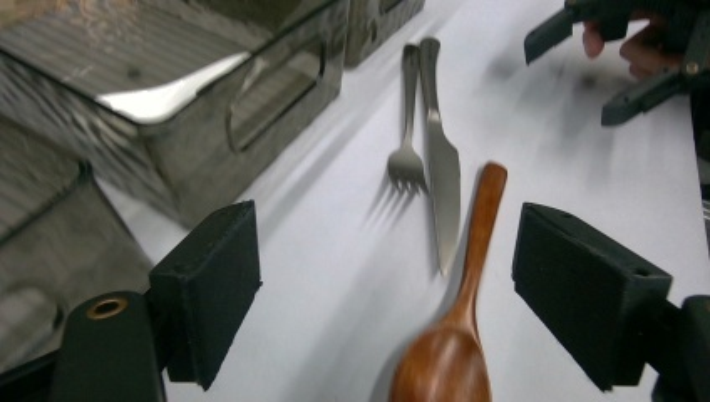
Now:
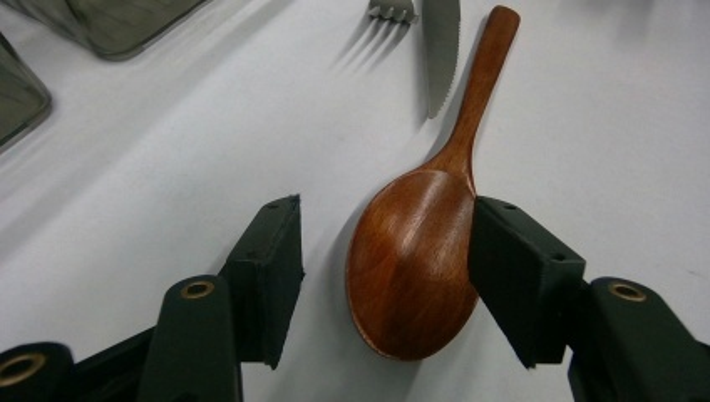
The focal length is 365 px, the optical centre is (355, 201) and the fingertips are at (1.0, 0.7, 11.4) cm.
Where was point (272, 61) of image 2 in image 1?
[315, 223]
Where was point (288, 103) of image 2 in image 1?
[330, 261]
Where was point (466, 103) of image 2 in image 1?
[468, 259]
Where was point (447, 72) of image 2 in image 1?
[453, 229]
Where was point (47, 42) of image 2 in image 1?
[147, 217]
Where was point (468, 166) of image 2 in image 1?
[473, 320]
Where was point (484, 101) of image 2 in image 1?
[482, 257]
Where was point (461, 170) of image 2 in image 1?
[468, 323]
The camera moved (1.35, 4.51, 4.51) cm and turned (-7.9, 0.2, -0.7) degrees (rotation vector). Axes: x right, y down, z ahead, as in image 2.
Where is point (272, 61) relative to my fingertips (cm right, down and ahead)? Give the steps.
In image 1: (315, 223)
Lens distortion: small
Corrected for the turn = (315, 223) rotated by (7.9, -0.2, 0.7) degrees = (314, 172)
Disparity in y = 172 − 61 = 111 px
Pixels from centre = 172 − 201 = -29 px
Depth = (focal length × move down − pixels from centre × move ahead) ÷ disparity = (365 × 4.51 − (-29) × 4.51) ÷ 111 = (1646.15 − (-130.79)) ÷ 111 = 1776.94 ÷ 111 = 16.0 cm
Right of the camera = (x − centre x) × depth ÷ focal length = (272 − 355) × 16.0 ÷ 365 = -3.6 cm
Down from the camera = (y − centre y) × depth ÷ focal length = (61 − 201) × 16.0 ÷ 365 = -6.1 cm
From the fingertips = (right, down, depth) − fingertips = (-3.6, -6.1, 16.0) − (1.0, 0.7, 11.4) = (-4.6, -6.8, 4.6) cm
Would closing now pinch that exact spot? no
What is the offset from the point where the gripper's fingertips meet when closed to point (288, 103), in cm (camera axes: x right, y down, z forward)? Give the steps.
In image 1: (330, 261)
Lens distortion: small
Corrected for the turn = (330, 261) rotated by (7.9, -0.2, 0.7) degrees = (329, 210)
Disparity in y = 210 − 103 = 107 px
Pixels from centre = 210 − 201 = 9 px
Depth = (focal length × move down − pixels from centre × move ahead) ÷ disparity = (365 × 4.51 − 9 × 4.51) ÷ 107 = (1646.15 − 40.59) ÷ 107 = 1605.56 ÷ 107 = 15.0 cm
Right of the camera = (x − centre x) × depth ÷ focal length = (288 − 355) × 15.0 ÷ 365 = -2.8 cm
Down from the camera = (y − centre y) × depth ÷ focal length = (103 − 201) × 15.0 ÷ 365 = -4.0 cm
From the fingertips = (right, down, depth) − fingertips = (-2.8, -4.0, 15.0) − (1.0, 0.7, 11.4) = (-3.8, -4.7, 3.6) cm
Would closing now pinch that exact spot? no
